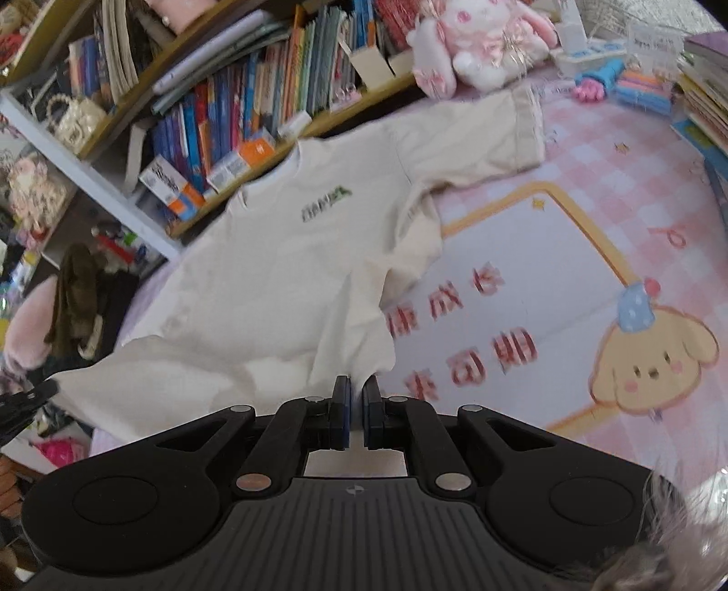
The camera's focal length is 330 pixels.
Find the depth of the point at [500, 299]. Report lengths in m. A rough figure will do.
0.23 metres
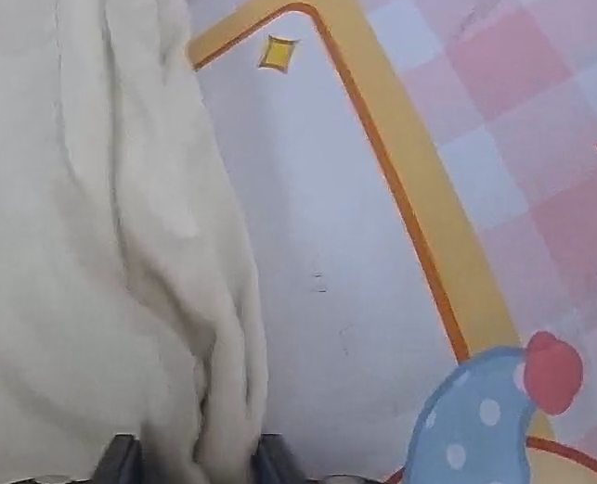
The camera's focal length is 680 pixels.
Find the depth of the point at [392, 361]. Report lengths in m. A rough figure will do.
0.16 metres
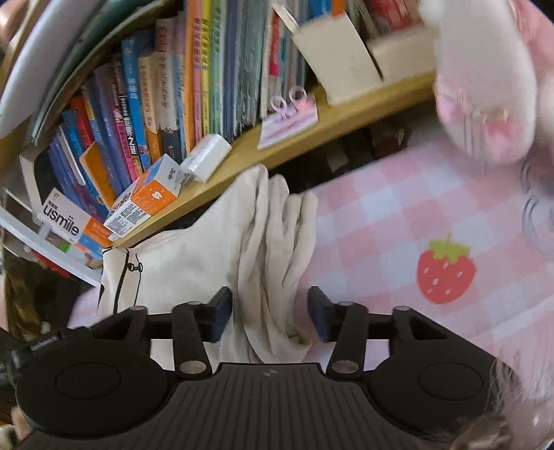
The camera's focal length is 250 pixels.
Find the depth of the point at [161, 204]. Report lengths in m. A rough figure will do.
0.31 metres
